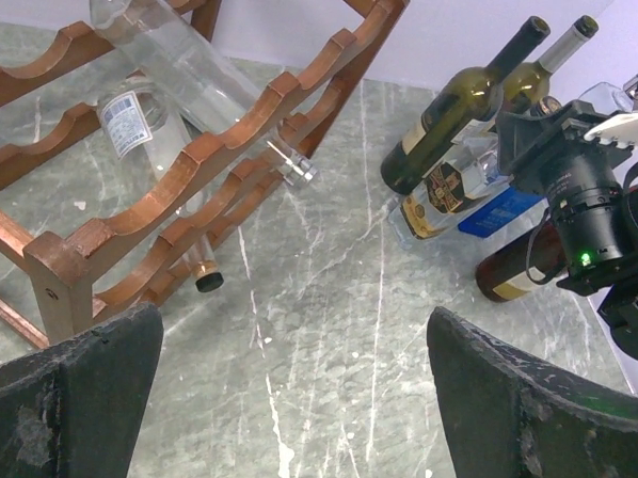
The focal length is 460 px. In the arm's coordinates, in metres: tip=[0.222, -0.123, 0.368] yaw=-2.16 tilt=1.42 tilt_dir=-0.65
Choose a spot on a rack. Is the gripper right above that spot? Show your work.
Rack: pixel (63, 261)
Where the gripper would land: (156, 449)
Offset right in the image ~ -0.084 m
Offset up in the image ~ 0.047 m
Image right, in the arm's axes = (cos(yaw), sin(yaw)) = (cos(-2.16), sin(-2.16)) = (-0.556, -0.831)
Image up, in the arm's axes = (-sin(yaw), cos(yaw)) = (0.831, -0.556)
Move = offset right * image right + offset up * image up = -0.084 * (-0.556, -0.831) + 0.047 * (0.831, -0.556) = (0.086, 0.044) m
Target = tip + move = (0.222, -0.123) + (0.086, 0.044) = (0.308, -0.079) m
Distance to move = sqrt(0.086**2 + 0.044**2) = 0.097 m
Lined up (within 0.02 m)? 0.097 >= 0.02, so no
